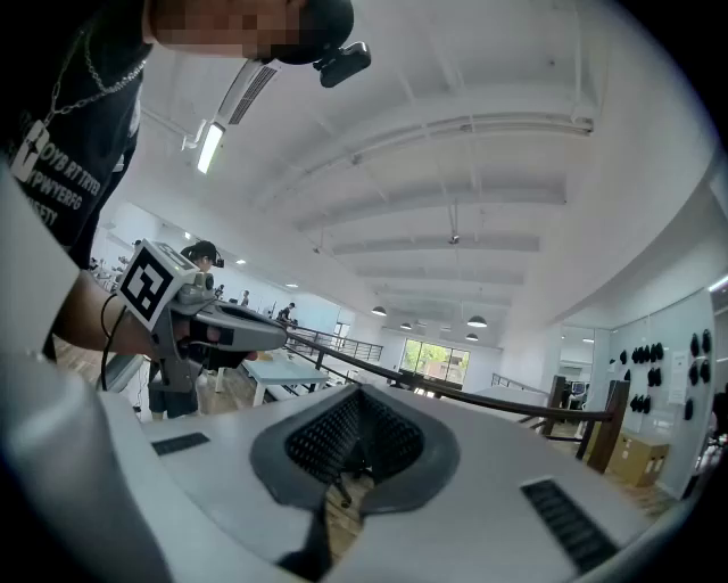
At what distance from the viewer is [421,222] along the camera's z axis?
327.3 cm

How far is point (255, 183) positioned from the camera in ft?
8.843

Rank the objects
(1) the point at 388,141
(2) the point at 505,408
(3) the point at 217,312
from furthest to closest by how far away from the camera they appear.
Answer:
(1) the point at 388,141, (2) the point at 505,408, (3) the point at 217,312

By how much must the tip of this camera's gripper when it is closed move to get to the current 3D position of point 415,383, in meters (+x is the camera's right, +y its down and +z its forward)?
(0.385, 0.585, 1.066)

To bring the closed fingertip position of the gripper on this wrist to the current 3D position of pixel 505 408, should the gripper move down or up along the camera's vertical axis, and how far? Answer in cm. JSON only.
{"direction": "down", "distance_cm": 77.4}

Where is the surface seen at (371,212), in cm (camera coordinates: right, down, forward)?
(12.6, -162.9, 310.5)

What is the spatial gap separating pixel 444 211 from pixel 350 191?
5.699 ft

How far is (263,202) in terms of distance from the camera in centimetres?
323.0

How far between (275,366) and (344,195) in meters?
3.053

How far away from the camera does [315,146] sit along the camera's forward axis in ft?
6.047

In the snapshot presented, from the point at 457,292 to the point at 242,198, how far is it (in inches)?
271.74

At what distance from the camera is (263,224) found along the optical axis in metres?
3.796

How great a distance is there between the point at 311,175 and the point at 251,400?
335.7cm

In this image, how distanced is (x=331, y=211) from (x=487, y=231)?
3.311 metres

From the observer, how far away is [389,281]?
6.283 meters

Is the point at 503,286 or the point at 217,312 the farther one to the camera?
the point at 503,286

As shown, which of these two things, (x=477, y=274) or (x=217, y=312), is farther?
(x=477, y=274)

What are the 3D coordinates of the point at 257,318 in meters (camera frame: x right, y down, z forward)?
(-0.140, 0.028, 0.203)

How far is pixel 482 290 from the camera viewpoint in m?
4.910

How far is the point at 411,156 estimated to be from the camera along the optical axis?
6.328ft

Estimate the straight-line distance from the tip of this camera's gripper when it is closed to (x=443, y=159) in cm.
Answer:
276.9

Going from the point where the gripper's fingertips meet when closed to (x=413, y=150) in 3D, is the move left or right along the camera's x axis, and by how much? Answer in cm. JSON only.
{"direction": "right", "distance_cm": 65.3}

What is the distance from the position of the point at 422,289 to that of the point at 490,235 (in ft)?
11.443

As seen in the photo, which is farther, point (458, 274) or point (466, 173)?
point (458, 274)

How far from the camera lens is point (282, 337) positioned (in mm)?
190

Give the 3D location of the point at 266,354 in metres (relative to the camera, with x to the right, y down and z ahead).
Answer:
(-1.092, 0.641, 1.715)

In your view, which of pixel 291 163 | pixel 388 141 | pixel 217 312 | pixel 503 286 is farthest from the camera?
pixel 503 286
